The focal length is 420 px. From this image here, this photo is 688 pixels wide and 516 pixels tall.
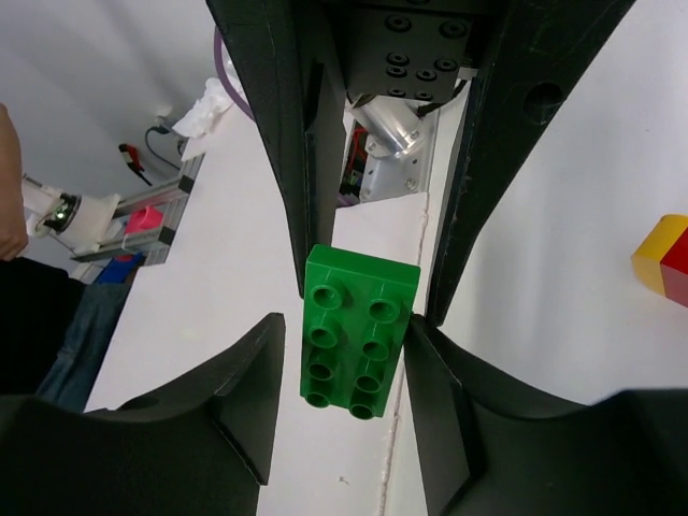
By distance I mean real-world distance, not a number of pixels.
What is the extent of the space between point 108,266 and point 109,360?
1.878 ft

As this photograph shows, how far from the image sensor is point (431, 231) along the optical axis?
423 millimetres

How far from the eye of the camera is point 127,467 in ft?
0.162

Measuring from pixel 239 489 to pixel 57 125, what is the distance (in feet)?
5.443

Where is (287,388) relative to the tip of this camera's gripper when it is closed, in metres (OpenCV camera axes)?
(-0.066, 0.113, 0.303)

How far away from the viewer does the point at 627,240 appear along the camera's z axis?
0.312 m

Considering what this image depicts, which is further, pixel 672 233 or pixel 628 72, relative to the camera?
pixel 628 72

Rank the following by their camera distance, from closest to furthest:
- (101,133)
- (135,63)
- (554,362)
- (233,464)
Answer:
1. (233,464)
2. (554,362)
3. (135,63)
4. (101,133)

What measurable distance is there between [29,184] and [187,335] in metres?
0.579

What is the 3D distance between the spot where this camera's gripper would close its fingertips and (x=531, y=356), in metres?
0.227

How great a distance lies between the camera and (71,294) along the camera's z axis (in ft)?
3.592

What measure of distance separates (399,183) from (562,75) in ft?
1.272

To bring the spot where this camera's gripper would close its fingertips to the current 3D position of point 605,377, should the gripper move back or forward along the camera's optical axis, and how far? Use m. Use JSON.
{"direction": "forward", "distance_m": 0.137}

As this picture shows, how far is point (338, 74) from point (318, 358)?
0.089 meters

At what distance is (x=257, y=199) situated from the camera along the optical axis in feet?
2.097

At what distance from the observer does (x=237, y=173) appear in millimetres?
709

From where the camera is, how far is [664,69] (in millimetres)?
346

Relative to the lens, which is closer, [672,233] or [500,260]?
[672,233]

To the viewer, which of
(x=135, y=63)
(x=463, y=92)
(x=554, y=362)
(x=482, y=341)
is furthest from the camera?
(x=135, y=63)

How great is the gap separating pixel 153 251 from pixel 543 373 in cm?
70.3

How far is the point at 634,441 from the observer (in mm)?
36

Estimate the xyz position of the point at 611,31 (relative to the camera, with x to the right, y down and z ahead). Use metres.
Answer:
(0.047, -0.042, 0.076)

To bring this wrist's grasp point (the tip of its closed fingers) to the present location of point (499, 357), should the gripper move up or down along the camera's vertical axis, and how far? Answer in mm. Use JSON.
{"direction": "down", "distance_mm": 53}

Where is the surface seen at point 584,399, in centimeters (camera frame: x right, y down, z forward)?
(16.0, 9.4, 28.9)

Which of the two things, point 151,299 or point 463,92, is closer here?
point 463,92

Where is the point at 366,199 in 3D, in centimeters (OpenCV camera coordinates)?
(1.6, -7.4, 49.1)

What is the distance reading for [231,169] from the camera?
727mm
